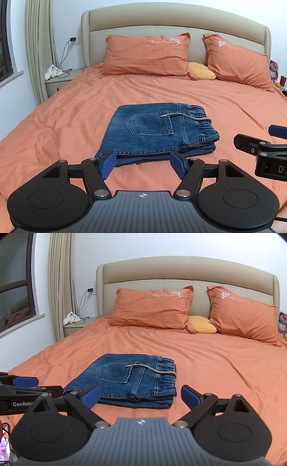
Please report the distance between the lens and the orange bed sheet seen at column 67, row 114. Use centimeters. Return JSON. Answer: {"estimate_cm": 52.0}
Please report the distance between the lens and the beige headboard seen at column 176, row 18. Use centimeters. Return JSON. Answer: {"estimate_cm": 96.4}
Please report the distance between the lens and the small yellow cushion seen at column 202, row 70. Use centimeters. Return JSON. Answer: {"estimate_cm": 91.2}
